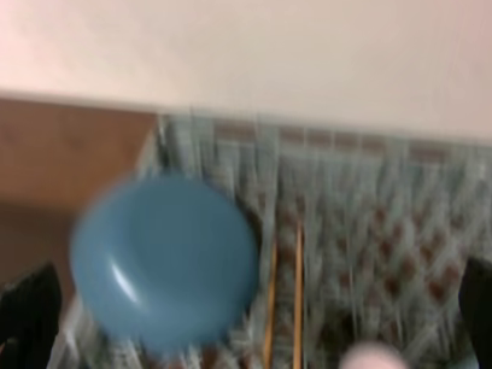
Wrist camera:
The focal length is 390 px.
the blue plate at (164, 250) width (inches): 7.1
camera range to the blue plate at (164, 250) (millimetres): 370
